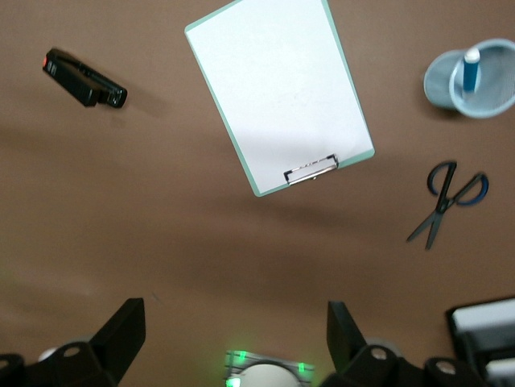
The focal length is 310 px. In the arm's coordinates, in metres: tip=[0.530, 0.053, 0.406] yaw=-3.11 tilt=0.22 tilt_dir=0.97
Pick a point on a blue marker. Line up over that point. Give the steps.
Blue marker: pixel (471, 60)
Going straight down, the gripper lands at: (280, 162)
Offset right in the picture ~ 0.233 m
Offset up in the picture ~ 0.148 m
Picture right, in the arm's axes = (cos(yaw), sin(yaw)) = (cos(-3.11), sin(-3.11)) = (-1.000, -0.032)
Picture up, in the arm's axes = (-sin(yaw), cos(yaw)) = (0.032, -1.000)
Move = offset right * picture right + offset up * picture up = 0.233 * (-1.000, -0.032) + 0.148 * (0.032, -1.000) = (-0.228, -0.155) m
Target = tip + move = (0.530, 0.053) + (-0.228, -0.155) = (0.302, -0.102) m
Length of the move = sqrt((-0.228)**2 + (-0.155)**2) = 0.276 m
Already lined up (within 0.02 m)? 0.276 >= 0.02, so no
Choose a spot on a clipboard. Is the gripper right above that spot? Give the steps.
Clipboard: pixel (270, 58)
Going straight down, the gripper lands at: (280, 162)
Offset right in the picture ~ -0.017 m
Offset up in the picture ~ 0.171 m
Picture right, in the arm's axes = (cos(yaw), sin(yaw)) = (cos(-3.11), sin(-3.11)) = (-1.000, -0.032)
Picture up, in the arm's axes = (-sin(yaw), cos(yaw)) = (0.032, -1.000)
Move = offset right * picture right + offset up * picture up = -0.017 * (-1.000, -0.032) + 0.171 * (0.032, -1.000) = (0.022, -0.170) m
Target = tip + move = (0.530, 0.053) + (0.022, -0.170) = (0.552, -0.117) m
Length of the move = sqrt(0.022**2 + (-0.170)**2) = 0.171 m
Lined up (within 0.02 m)? 0.171 >= 0.02, so no
